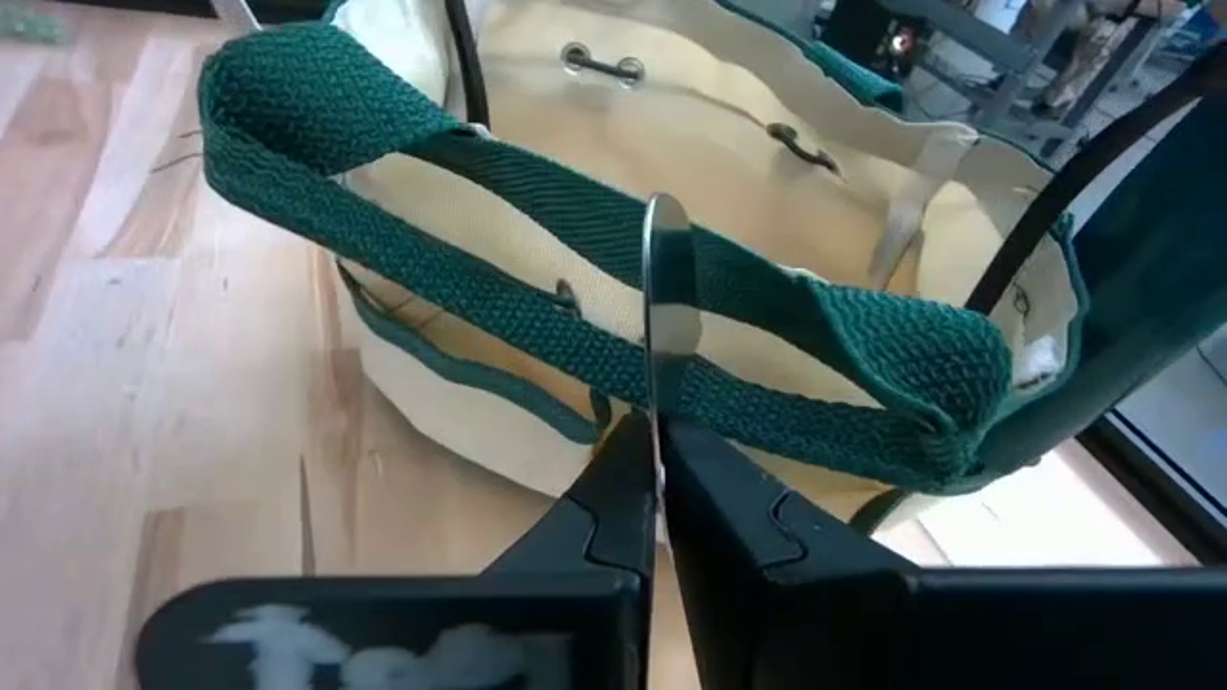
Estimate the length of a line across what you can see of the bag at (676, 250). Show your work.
Actual size ≈ 15.1 cm
Opposite edges: (268, 219), (1079, 282)
Size in pixels = √((1079 - 268)² + (282 - 219)²) = 813 px
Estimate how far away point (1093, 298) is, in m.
0.12
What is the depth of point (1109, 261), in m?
0.11
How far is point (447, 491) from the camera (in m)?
0.22
